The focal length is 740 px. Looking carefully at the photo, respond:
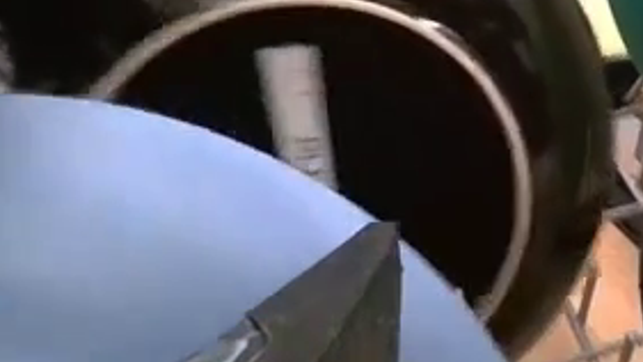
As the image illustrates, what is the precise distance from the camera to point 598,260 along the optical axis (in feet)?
1.204

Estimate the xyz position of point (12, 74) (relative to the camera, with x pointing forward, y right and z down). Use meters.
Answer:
(0.194, -0.073, -0.026)

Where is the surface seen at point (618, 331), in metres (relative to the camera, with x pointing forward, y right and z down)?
(0.338, 0.141, 0.072)

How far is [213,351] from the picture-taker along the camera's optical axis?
0.073 m

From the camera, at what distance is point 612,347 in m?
0.332

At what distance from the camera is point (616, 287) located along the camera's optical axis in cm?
35.5

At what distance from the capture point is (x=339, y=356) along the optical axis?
0.240 ft

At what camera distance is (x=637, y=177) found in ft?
1.236

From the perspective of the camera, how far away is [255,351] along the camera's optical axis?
0.071 meters

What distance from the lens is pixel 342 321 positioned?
0.248 ft

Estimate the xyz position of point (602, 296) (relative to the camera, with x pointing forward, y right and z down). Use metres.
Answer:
(0.353, 0.139, 0.058)

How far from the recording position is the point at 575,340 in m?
0.338
